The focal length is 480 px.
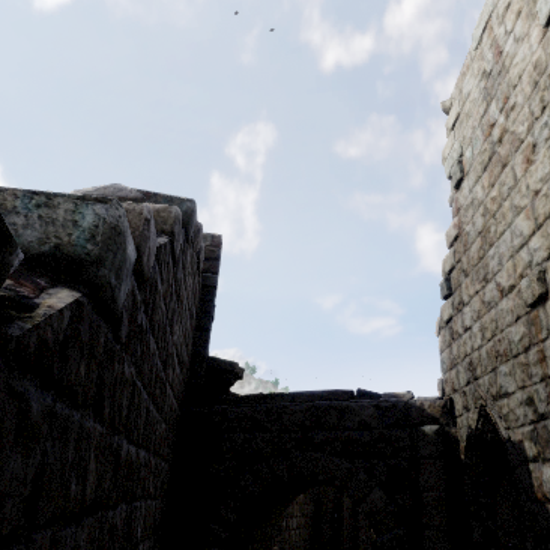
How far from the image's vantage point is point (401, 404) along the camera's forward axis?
8135mm

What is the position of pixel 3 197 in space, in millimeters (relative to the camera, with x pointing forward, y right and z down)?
(2289, -1179, -333)

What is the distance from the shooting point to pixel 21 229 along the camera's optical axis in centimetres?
224

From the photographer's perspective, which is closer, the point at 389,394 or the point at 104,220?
the point at 104,220

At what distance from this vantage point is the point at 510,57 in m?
6.28

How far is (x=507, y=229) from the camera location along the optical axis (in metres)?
6.10

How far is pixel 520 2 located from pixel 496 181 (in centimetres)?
225

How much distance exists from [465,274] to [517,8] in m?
3.79

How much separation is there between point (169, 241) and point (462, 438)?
222 inches

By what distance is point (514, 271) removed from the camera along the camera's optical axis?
229 inches

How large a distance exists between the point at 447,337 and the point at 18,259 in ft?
27.1

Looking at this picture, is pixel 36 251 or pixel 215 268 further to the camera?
pixel 215 268

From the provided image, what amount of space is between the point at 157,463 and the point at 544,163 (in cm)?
595

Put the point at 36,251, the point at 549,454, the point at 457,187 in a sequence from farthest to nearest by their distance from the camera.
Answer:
the point at 457,187, the point at 549,454, the point at 36,251

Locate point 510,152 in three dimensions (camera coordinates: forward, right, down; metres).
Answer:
(6.13, 3.13, -1.62)

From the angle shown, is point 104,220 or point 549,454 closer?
point 104,220

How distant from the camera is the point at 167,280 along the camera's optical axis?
513cm

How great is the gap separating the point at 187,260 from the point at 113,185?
3231 millimetres

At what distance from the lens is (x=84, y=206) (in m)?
2.33

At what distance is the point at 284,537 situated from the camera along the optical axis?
53.6 ft

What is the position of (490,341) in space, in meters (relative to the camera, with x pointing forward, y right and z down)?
(6.46, 3.06, 0.95)

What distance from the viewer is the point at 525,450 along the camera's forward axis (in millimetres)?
5290

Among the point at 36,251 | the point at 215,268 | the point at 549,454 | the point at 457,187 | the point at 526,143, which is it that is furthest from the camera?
the point at 215,268
